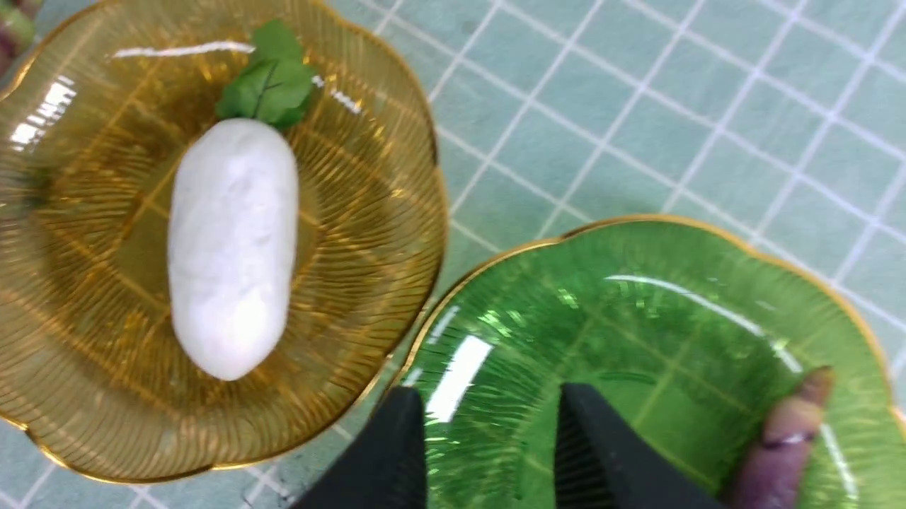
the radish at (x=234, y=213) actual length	0.173 meters
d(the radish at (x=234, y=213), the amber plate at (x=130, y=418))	0.113 meters
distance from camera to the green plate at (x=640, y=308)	0.314 meters
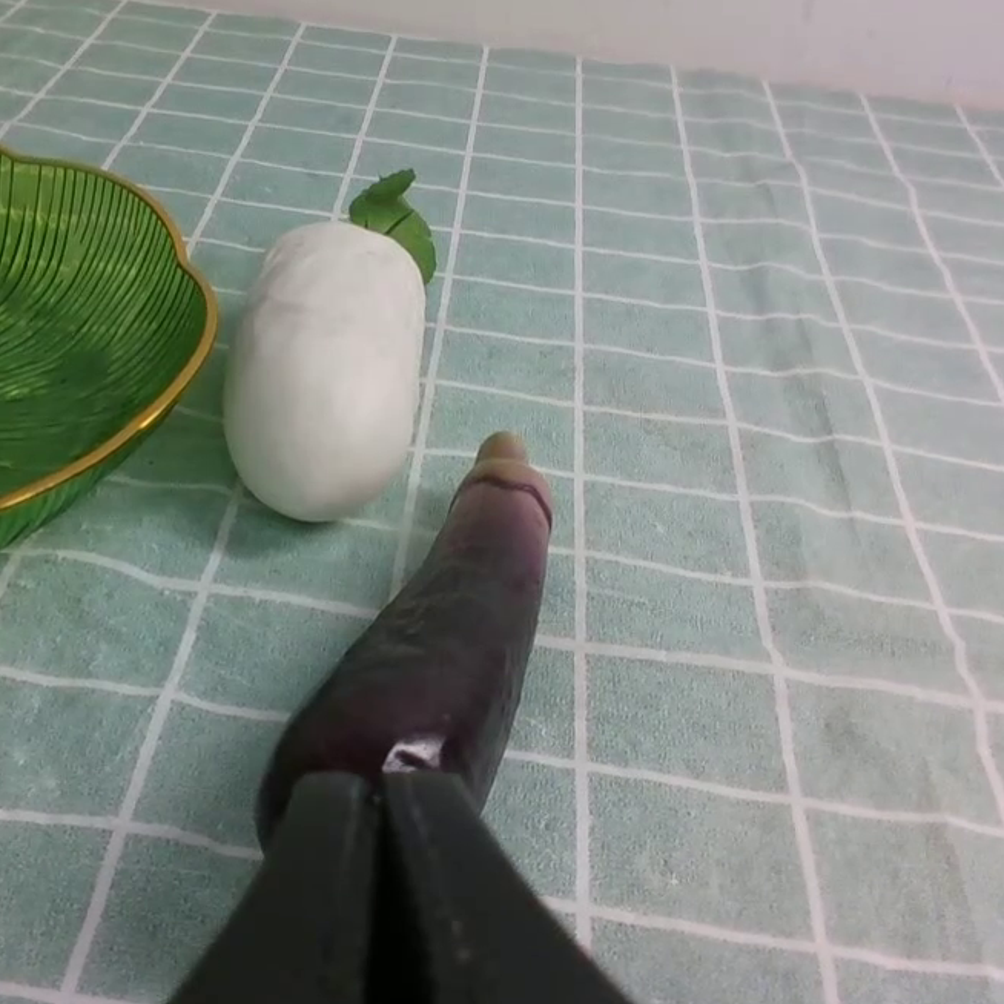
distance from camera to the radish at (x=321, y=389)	0.354 meters
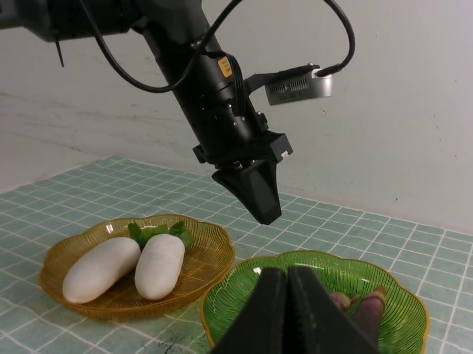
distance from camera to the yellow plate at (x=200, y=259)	0.654 meters
